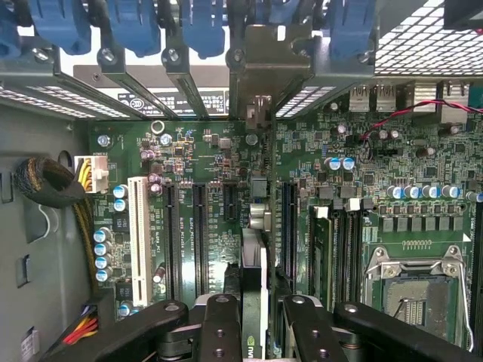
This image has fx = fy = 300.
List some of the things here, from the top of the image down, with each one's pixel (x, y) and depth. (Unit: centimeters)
1. blue plastic clip: [65, 24]; 7.9 cm
2. blue plastic clip: [351, 24]; 8.2 cm
3. blue plastic clip: [134, 26]; 8.0 cm
4. blue plastic clip: [203, 32]; 8.3 cm
5. red and black wire: [469, 109]; 14.4 cm
6. white power connector: [99, 164]; 18.8 cm
7. black sleeved cable: [44, 181]; 14.3 cm
8. green computer motherboard: [389, 226]; 21.2 cm
9. black sleeved cable: [54, 348]; 15.9 cm

